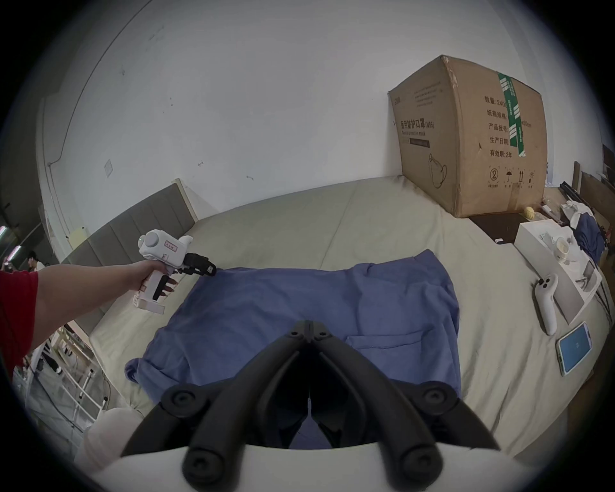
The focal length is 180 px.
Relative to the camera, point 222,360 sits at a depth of 250 millimeters.
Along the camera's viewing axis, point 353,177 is 1011 millimeters out.
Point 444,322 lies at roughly 208 millimeters from the camera.
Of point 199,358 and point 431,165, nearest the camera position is point 199,358.
